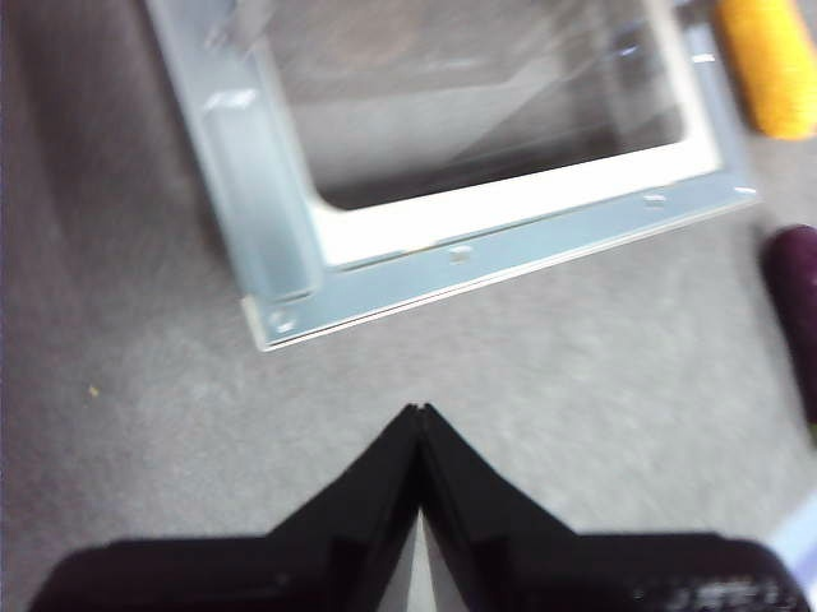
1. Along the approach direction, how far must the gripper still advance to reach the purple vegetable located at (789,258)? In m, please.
0.277 m
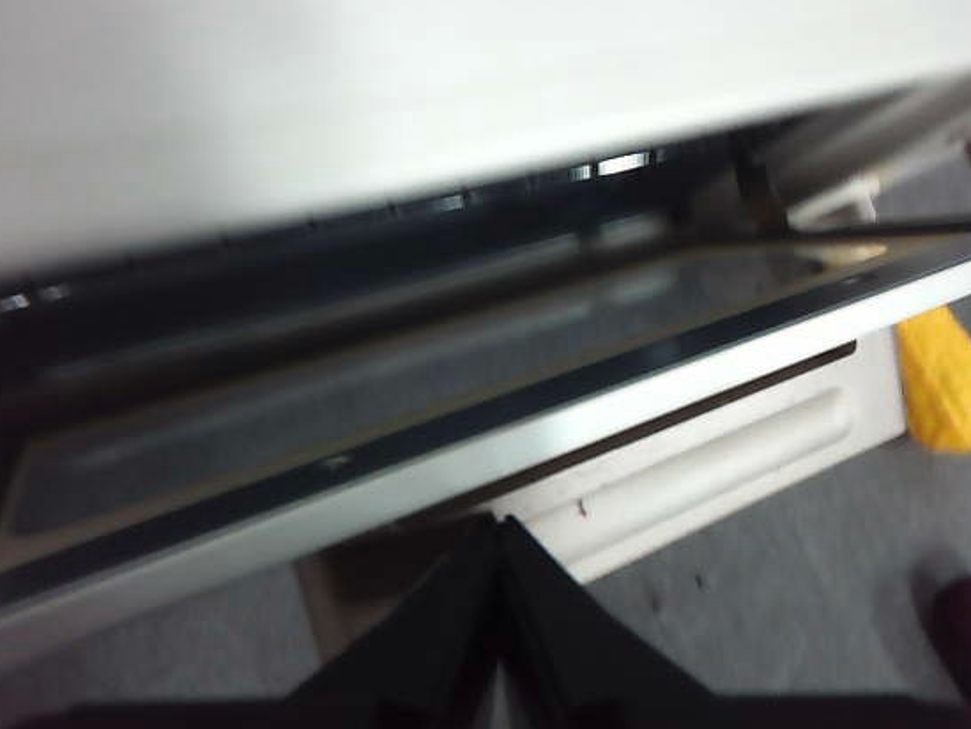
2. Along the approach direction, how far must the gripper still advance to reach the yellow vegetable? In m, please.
0.244 m
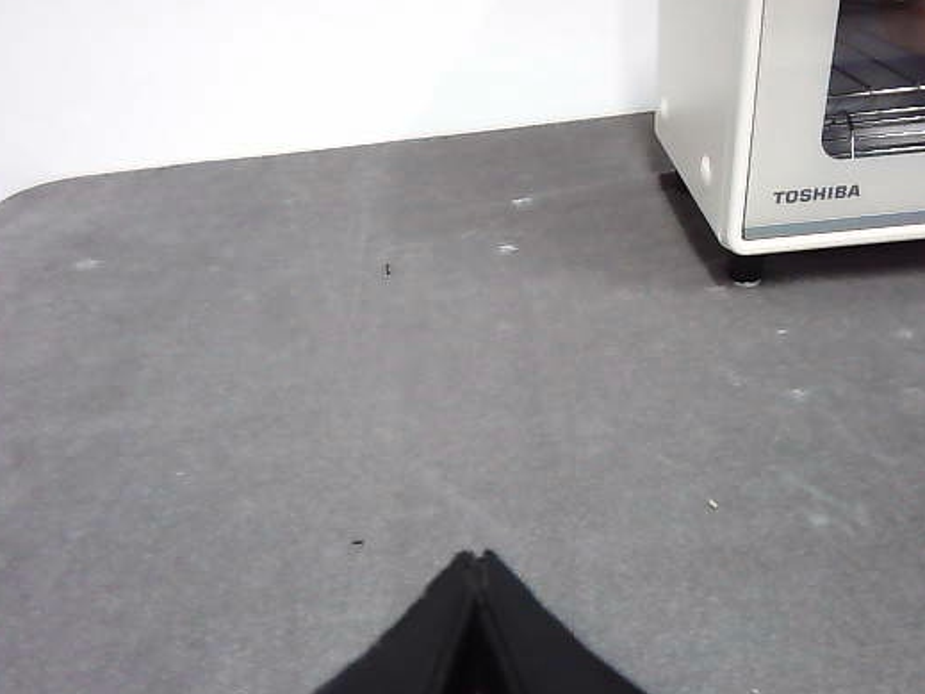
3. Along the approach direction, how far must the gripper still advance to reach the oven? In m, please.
0.293 m
